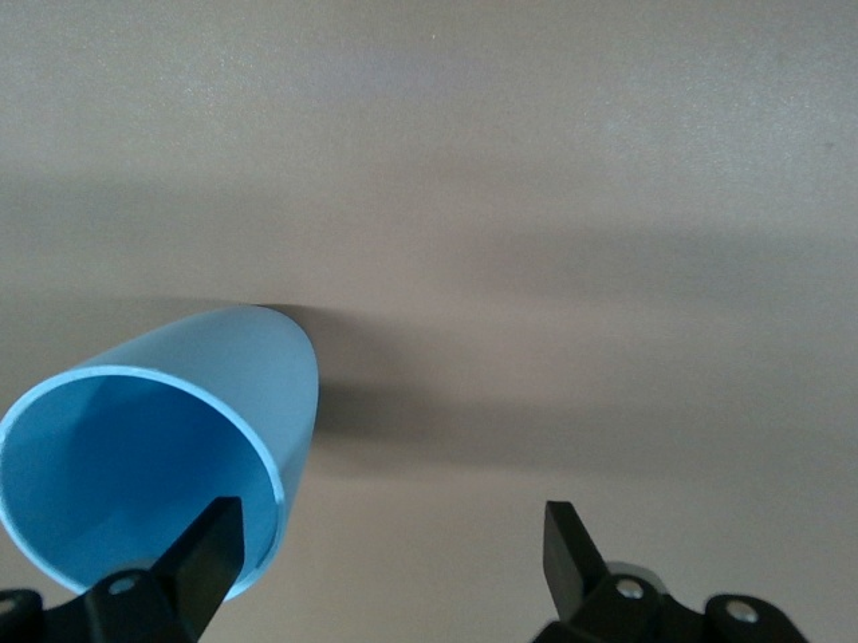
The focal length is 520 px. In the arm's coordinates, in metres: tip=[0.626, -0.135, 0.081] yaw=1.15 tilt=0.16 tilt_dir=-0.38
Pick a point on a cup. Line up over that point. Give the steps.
Cup: pixel (192, 414)
Spot straight below the gripper: (406, 398)
Error right in the picture ≈ -0.092 m
Error up in the picture ≈ 0.005 m, after correcting for the viewing angle (in raw pixels, the point is below the landing spot)
Picture right, in the arm's axes = (cos(yaw), sin(yaw)) = (cos(1.15), sin(1.15)) = (0.408, 0.913)
Picture up, in the arm's axes = (-sin(yaw), cos(yaw)) = (-0.913, 0.408)
Move = error right * picture right + error up * picture up = -0.092 * (0.408, 0.913) + 0.005 * (-0.913, 0.408) = (-0.042, -0.082) m
Goal = tip + move = (0.626, -0.135) + (-0.042, -0.082) = (0.584, -0.217) m
Distance to move = sqrt((-0.042)^2 + (-0.082)^2) = 0.092 m
Already lined up (within 0.02 m)? 0.092 >= 0.02, so no
